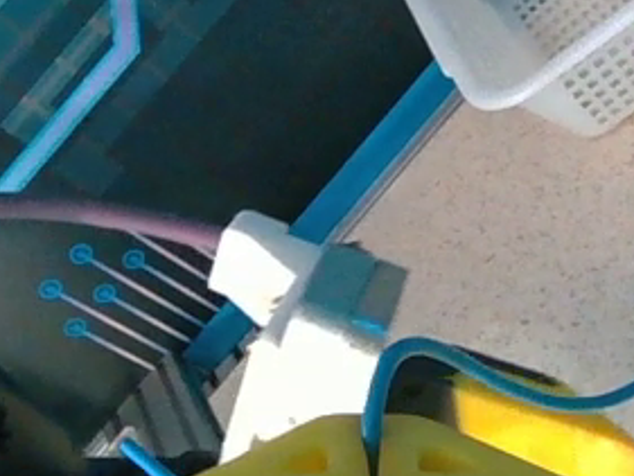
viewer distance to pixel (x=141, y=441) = 74.8 cm
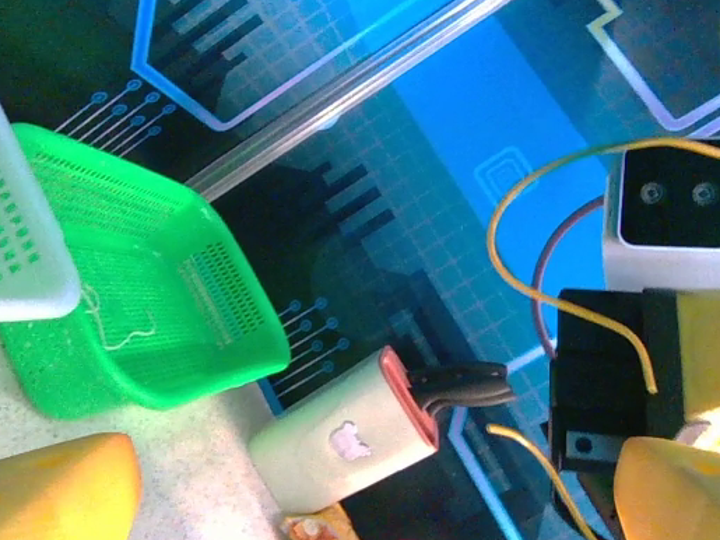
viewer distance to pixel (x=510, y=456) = 77.4 cm
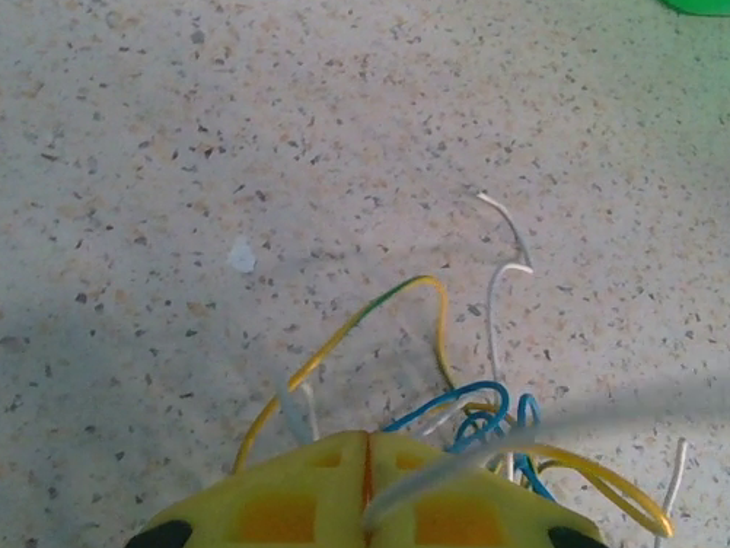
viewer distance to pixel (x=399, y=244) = 17.3 cm
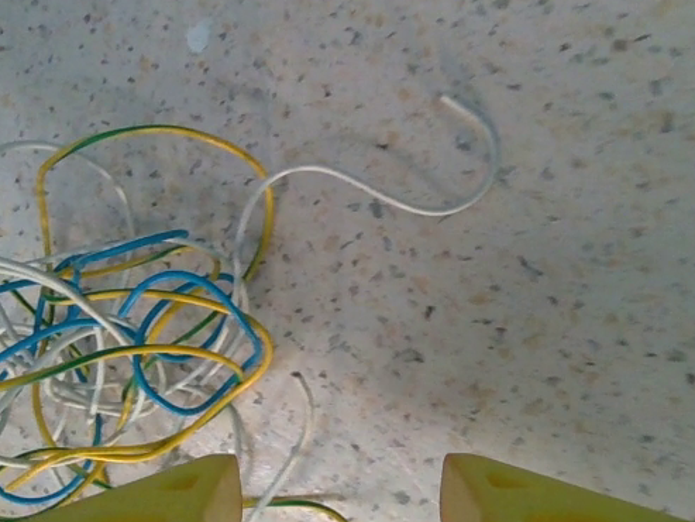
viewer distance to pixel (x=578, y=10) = 13.1 cm
